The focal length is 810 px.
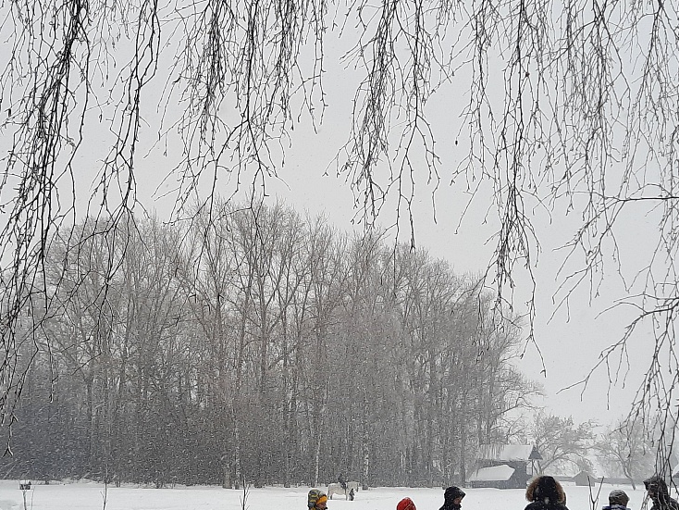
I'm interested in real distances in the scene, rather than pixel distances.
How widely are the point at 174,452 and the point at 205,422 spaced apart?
1909 mm

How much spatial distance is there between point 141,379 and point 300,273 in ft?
68.5

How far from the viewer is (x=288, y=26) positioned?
2.85m

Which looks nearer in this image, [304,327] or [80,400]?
[304,327]

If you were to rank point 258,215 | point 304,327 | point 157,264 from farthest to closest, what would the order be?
point 304,327, point 157,264, point 258,215

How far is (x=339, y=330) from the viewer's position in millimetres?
30031

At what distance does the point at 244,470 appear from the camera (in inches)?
1297

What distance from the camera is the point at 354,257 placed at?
136 inches

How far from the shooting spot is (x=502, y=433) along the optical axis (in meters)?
58.4

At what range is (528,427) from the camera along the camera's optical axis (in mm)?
66373

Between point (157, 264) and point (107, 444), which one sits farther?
point (107, 444)

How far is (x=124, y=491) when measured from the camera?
27.3 meters

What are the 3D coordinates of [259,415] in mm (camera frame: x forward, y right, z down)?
(32784, -3319, 6594)

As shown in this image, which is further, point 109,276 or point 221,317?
point 221,317

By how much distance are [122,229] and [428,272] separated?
305 cm

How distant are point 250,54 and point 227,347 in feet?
95.7

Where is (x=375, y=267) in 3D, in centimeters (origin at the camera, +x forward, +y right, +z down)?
(478, 20, 8)

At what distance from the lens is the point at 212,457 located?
1302 inches

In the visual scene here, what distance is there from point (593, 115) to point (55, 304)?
7.12ft

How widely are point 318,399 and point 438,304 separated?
29245mm

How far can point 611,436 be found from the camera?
11.0 feet

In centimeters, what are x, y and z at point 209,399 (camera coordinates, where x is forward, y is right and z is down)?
(3282, -540, 598)

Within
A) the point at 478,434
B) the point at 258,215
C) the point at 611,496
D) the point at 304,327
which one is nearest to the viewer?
the point at 258,215
